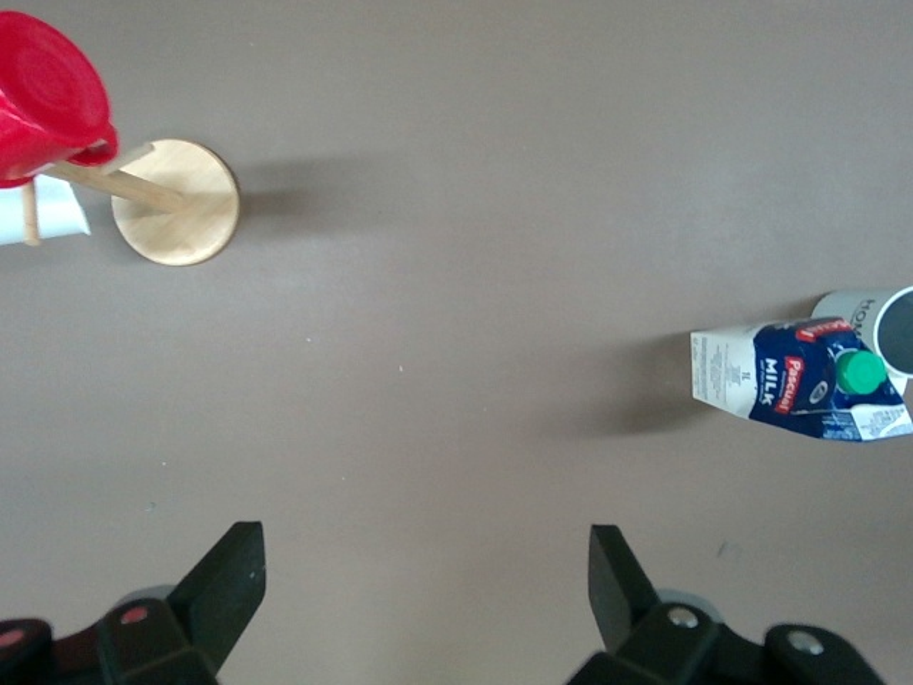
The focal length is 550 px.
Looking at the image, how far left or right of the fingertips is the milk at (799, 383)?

Right 271 mm

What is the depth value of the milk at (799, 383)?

423 mm

